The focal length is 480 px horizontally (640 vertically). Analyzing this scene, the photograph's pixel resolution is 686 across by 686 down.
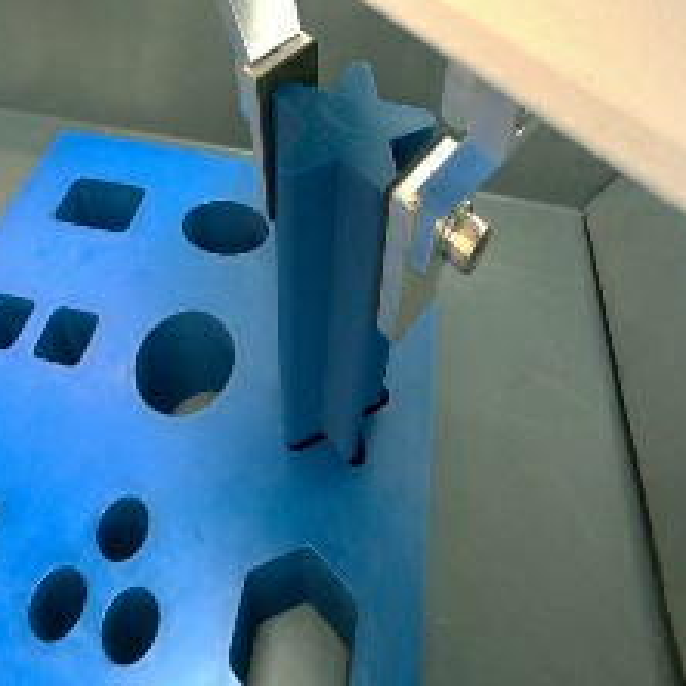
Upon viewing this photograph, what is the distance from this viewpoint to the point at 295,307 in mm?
139

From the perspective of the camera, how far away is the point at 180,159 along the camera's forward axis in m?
0.274

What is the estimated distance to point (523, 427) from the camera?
264 millimetres

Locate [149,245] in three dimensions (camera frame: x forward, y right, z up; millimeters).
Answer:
(240, -98, 37)

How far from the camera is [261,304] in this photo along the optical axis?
226 millimetres

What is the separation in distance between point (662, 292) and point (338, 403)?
21.2 centimetres

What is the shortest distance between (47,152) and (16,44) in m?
0.135

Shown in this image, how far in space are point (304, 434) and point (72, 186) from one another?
18.1 cm

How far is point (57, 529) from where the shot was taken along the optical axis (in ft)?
0.555

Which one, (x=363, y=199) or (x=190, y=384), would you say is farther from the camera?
(x=190, y=384)

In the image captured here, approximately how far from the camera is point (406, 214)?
0.108 meters

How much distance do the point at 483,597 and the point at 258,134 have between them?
0.179 metres

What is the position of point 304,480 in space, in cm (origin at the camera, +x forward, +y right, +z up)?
(18.6, -1.5, -4.0)

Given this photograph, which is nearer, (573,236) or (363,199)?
(363,199)

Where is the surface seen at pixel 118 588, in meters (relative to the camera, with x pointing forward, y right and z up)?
(0.162, -0.077, -0.064)

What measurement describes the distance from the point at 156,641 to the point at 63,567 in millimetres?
41

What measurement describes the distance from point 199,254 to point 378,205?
148mm

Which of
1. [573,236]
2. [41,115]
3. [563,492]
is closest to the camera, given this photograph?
[563,492]

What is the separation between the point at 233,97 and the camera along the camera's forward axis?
1.131 ft

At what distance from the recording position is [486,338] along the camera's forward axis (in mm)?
291

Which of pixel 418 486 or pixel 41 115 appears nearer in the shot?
pixel 418 486

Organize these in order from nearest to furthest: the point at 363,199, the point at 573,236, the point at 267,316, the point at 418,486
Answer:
1. the point at 363,199
2. the point at 418,486
3. the point at 267,316
4. the point at 573,236

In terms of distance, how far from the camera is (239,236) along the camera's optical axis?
272 millimetres
